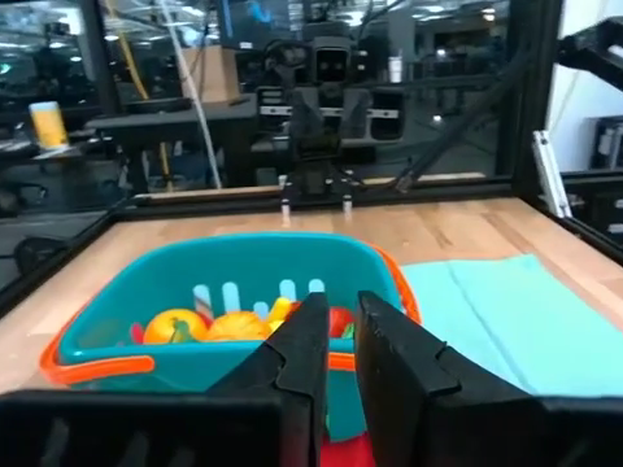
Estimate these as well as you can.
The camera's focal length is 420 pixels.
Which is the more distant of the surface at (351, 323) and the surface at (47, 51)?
The surface at (47, 51)
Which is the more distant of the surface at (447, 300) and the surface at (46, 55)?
The surface at (46, 55)
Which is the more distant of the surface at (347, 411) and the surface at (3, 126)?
The surface at (3, 126)
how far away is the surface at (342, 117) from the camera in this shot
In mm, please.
536 mm
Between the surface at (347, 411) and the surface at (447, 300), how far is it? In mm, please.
222 mm
